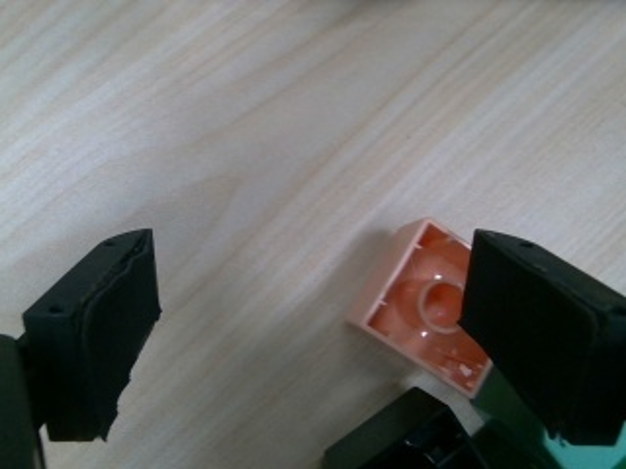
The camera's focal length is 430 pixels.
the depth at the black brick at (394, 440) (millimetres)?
Around 101mm.
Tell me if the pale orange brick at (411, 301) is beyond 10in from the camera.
no
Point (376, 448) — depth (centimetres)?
It's roughly 10.3cm from the lens.
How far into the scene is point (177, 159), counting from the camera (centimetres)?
I'd say 12.3cm.
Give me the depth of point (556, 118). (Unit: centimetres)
Around 14.1cm.
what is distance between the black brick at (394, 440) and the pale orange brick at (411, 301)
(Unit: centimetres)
The distance is about 3.3cm.
